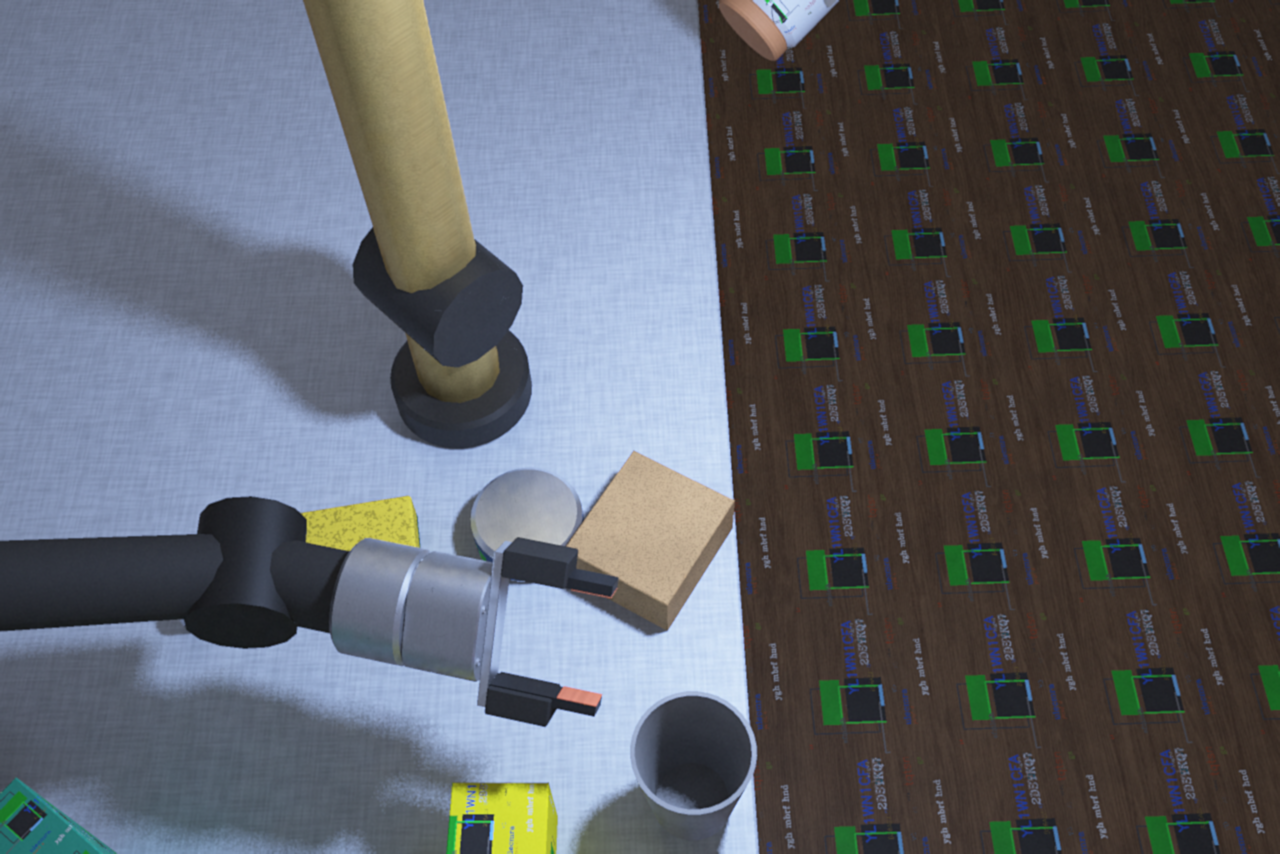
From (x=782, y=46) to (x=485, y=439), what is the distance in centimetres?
39.9

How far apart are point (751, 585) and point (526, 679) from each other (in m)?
1.082

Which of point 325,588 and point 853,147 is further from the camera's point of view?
point 853,147

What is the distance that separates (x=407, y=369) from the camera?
3.547 feet

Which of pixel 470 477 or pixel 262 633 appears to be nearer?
pixel 262 633

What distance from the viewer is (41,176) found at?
1.255m

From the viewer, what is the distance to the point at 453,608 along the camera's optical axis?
2.594 ft

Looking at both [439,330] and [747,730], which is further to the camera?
[439,330]

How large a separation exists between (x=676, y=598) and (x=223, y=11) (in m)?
0.823

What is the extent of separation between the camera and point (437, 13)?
4.472 ft

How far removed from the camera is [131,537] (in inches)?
31.51

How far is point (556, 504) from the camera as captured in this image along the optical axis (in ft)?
3.313

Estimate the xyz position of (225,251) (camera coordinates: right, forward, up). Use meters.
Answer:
(-0.373, 1.200, 0.158)

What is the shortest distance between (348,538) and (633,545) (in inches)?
8.50

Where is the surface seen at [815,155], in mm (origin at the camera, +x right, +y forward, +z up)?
(306, 2327, 474)

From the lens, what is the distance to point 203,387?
3.674ft

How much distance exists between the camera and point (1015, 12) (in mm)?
2510
